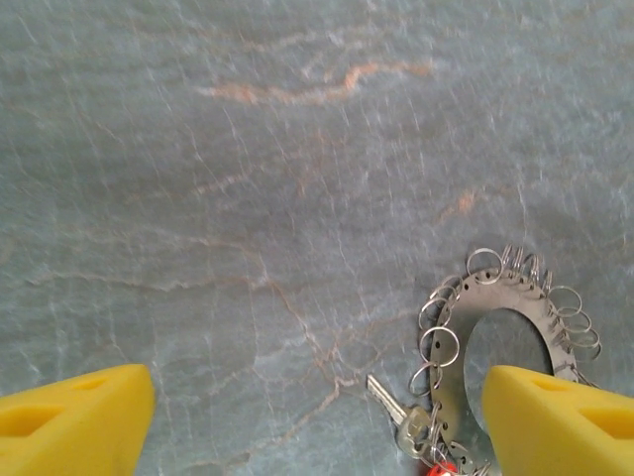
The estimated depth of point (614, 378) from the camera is 30.4 centimeters.
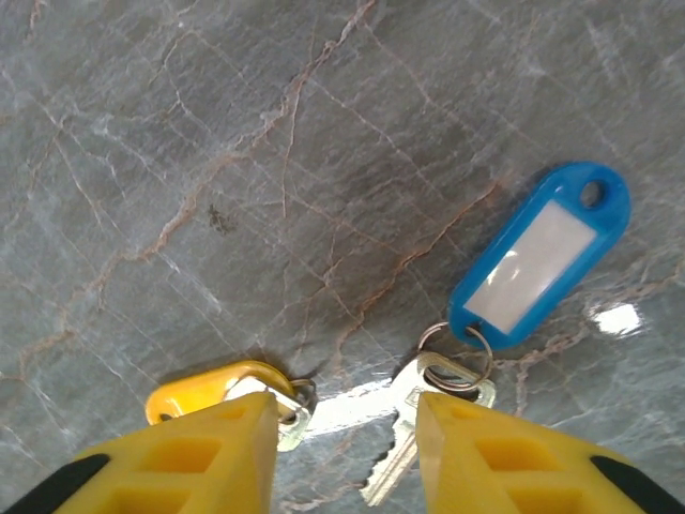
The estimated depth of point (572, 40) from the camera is 8.4 centimeters.
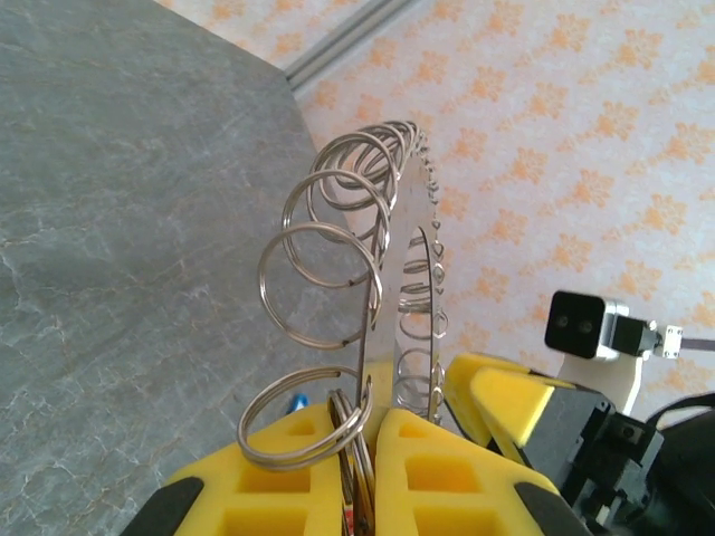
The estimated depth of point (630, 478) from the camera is 22.2 centimeters.
